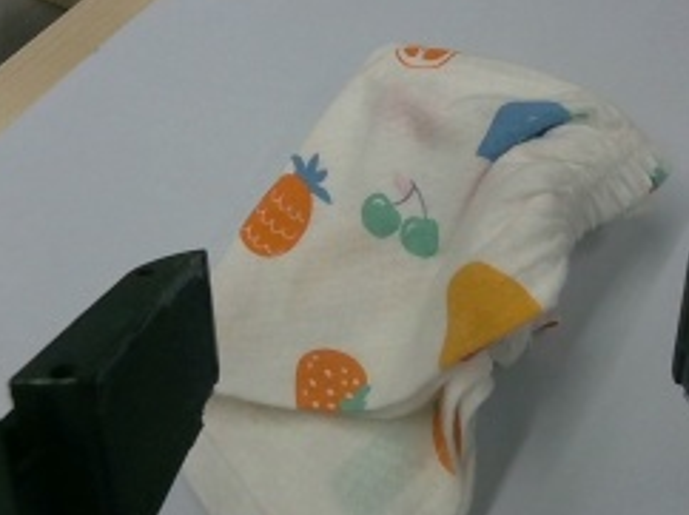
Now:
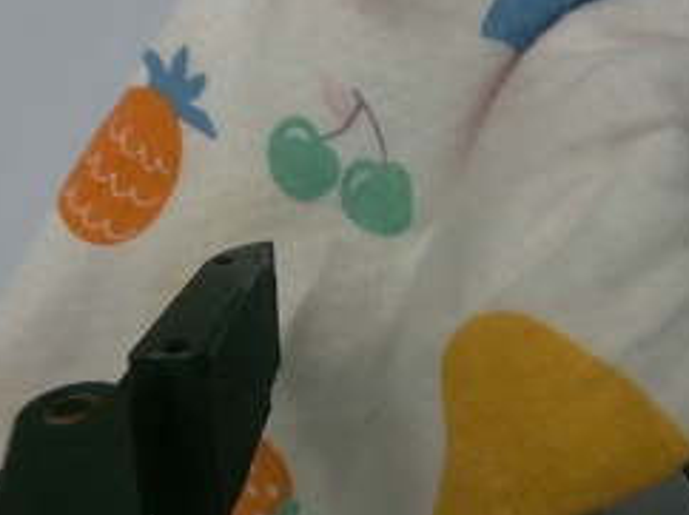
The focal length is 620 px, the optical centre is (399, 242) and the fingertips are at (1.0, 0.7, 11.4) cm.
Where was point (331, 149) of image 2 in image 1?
[397, 210]
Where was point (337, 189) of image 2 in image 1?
[398, 231]
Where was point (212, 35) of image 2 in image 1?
[332, 148]
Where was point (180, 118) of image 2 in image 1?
[312, 192]
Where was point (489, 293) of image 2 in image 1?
[470, 259]
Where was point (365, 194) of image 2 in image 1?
[414, 235]
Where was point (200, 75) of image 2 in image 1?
[324, 169]
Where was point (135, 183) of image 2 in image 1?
[284, 225]
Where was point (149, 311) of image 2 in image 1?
[291, 292]
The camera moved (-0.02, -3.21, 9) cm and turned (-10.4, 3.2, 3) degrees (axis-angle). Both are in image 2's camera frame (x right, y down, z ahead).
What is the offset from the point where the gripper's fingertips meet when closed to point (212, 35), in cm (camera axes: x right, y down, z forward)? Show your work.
Match in image 1: (332, 148)
Lens distortion: small
With the camera's turn undone = (332, 148) rotated by (10.4, -3.2, -3) degrees = (285, 32)
Parallax in x = 285 − 212 = 73 px
Pixels from centre = 285 − 399 = -114 px
Depth = (focal length × move right − pixels from centre × move ahead) / parallax = (620 × (-0.02) − (-114) × 9) / 73 = (-12.4 − (-1026)) / 73 = 1013.6 / 73 = 13.9 cm
Right of the camera = (x − centre x) × depth / focal length = (212 − 399) × 13.9 / 620 = -4.2 cm
Down from the camera = (y − centre y) × depth / focal length = (35 − 242) × 13.9 / 620 = -4.6 cm
From the fingertips = (right, down, depth) − fingertips = (-4.2, -4.6, 13.9) − (1.0, 0.7, 11.4) = (-5.2, -5.3, 2.5) cm
Would the fingertips close on that exact spot? no
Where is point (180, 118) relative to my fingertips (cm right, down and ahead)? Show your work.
Match in image 1: (312, 192)
Lens distortion: small
With the camera's turn undone = (312, 192) rotated by (10.4, -3.2, -3) degrees = (267, 81)
Parallax in x = 267 − 180 = 87 px
Pixels from centre = 267 − 399 = -132 px
Depth = (focal length × move right − pixels from centre × move ahead) / parallax = (620 × (-0.02) − (-132) × 9) / 87 = (-12.4 − (-1188)) / 87 = 1175.6 / 87 = 13.5 cm
Right of the camera = (x − centre x) × depth / focal length = (180 − 399) × 13.5 / 620 = -4.8 cm
Down from the camera = (y − centre y) × depth / focal length = (118 − 242) × 13.5 / 620 = -2.7 cm
From the fingertips = (right, down, depth) − fingertips = (-4.8, -2.7, 13.5) − (1.0, 0.7, 11.4) = (-5.8, -3.4, 2.1) cm
Would the fingertips close on that exact spot? no
